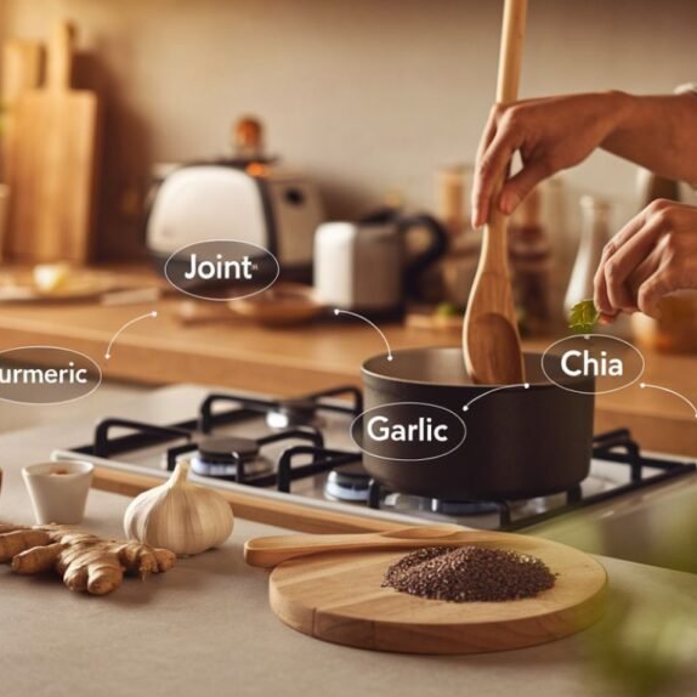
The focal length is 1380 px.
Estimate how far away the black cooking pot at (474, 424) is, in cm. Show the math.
Opposite edges: (358, 421), (593, 434)
Real span ≈ 20.4 cm
Apparent span = √((593 − 358)² + (434 − 421)²) = 235 px
Distance from the camera = focal length × real span ÷ apparent span = 1380 × 20.4 ÷ 235 = 119.8 cm
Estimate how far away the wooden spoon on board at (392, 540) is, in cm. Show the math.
Opposite edges: (245, 561), (483, 532)
Real span ≈ 19.1 cm
Apparent span = √((483 − 245)² + (561 − 532)²) = 240 px
Distance from the camera = focal length × real span ÷ apparent span = 1380 × 19.1 ÷ 240 = 109.8 cm
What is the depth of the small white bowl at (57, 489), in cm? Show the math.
Opposite edges: (22, 476), (93, 476)
Real span ≈ 6.3 cm
Apparent span = 93 − 22 = 71 px
Distance from the camera = focal length × real span ÷ apparent span = 1380 × 6.3 ÷ 71 = 122.5 cm
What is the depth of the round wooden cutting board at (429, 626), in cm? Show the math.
Opposite edges: (270, 607), (608, 584)
Real span ≈ 23.3 cm
Apparent span = √((608 − 270)² + (607 − 584)²) = 339 px
Distance from the camera = focal length × real span ÷ apparent span = 1380 × 23.3 ÷ 339 = 94.8 cm
